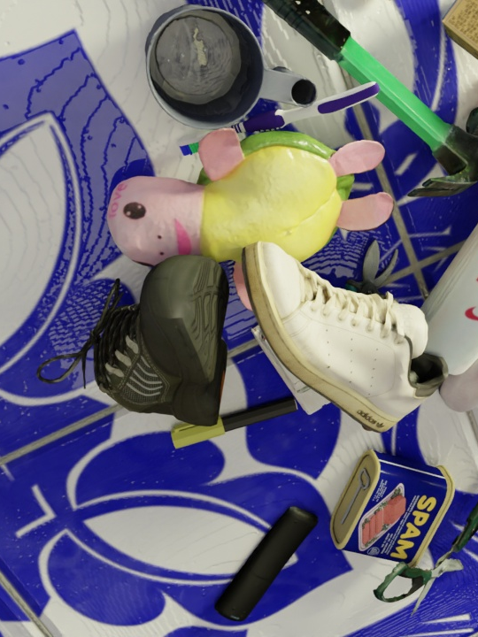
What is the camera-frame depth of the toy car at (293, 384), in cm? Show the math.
Opposite edges: (251, 330), (323, 407)
Real size across the line of sight ≈ 10.1 cm
Size in the image = √((323 − 251)² + (407 − 330)²) = 105 px
Focal length ≈ 810 px
Depth = focal length × real size / size in the image = 810 × 10.1 / 105 = 77.9 cm
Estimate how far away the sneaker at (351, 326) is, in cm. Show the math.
Opposite edges: (241, 254), (431, 395)
Real size across the line of sight ≈ 20.0 cm
Size in the image = √((431 − 241)² + (395 − 254)²) = 237 px
Depth = focal length × real size / size in the image = 810 × 20.0 / 237 = 68.4 cm
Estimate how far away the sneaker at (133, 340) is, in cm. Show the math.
Opposite edges: (38, 368), (226, 368)
Real size across the line of sight ≈ 15.4 cm
Size in the image = 226 − 38 = 188 px
Depth = focal length × real size / size in the image = 810 × 15.4 / 188 = 66.4 cm
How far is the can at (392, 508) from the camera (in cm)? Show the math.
Opposite edges: (339, 497), (442, 521)
Real size across the line of sight ≈ 11.3 cm
Size in the image = √((442 − 339)² + (521 − 497)²) = 106 px
Depth = focal length × real size / size in the image = 810 × 11.3 / 106 = 86.3 cm
